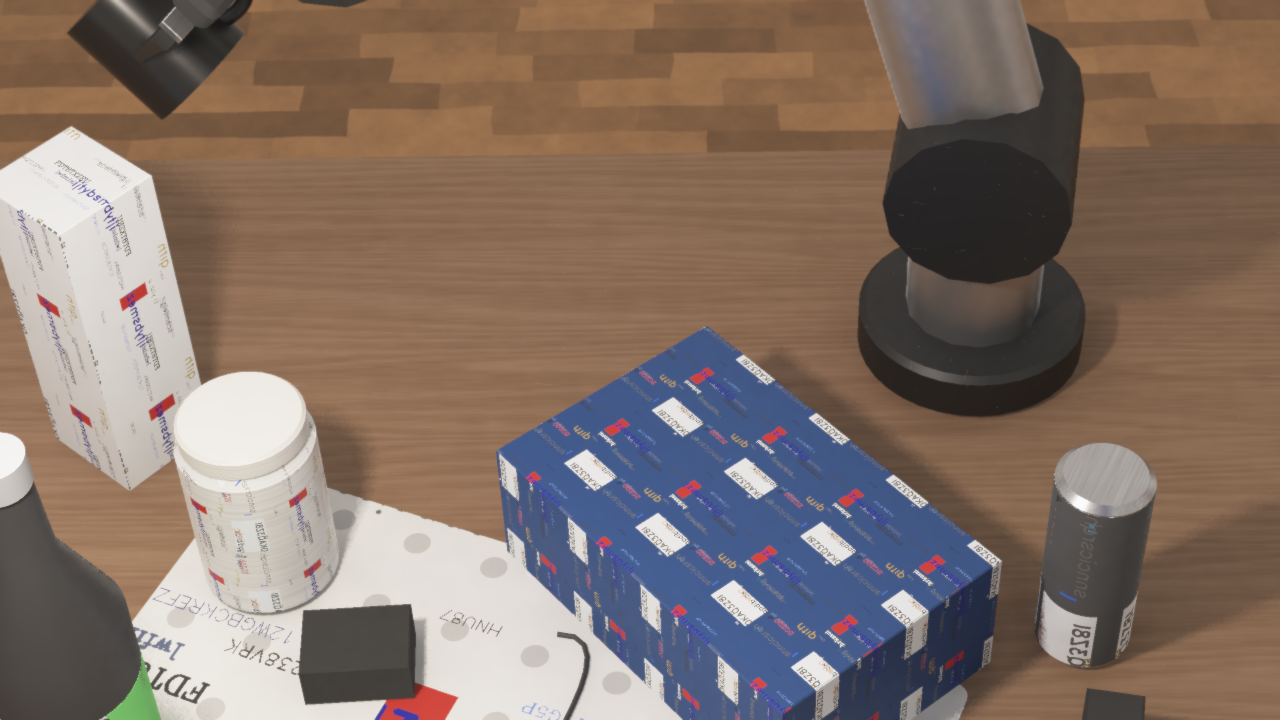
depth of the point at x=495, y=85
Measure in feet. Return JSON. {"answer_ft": 10.0}
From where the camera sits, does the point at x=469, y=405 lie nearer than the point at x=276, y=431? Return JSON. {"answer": false}
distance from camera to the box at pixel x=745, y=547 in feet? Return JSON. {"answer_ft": 4.0}
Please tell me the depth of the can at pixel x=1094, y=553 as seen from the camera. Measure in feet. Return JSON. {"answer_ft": 4.0}
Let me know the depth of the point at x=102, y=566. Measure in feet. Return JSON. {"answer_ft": 4.5}
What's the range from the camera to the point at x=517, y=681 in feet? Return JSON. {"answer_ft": 4.2}
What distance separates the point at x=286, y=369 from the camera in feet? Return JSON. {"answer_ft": 4.8}
